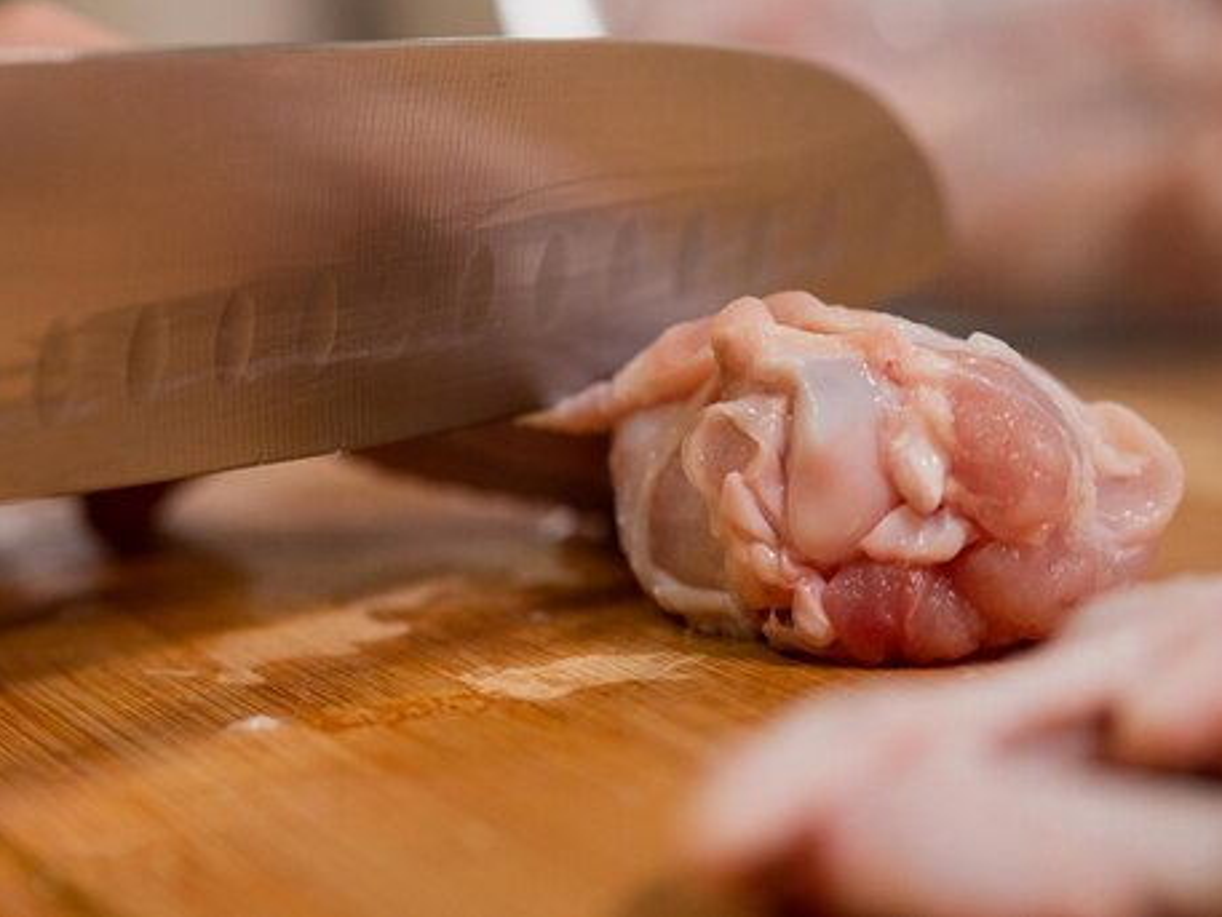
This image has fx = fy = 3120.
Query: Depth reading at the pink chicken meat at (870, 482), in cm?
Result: 39.0
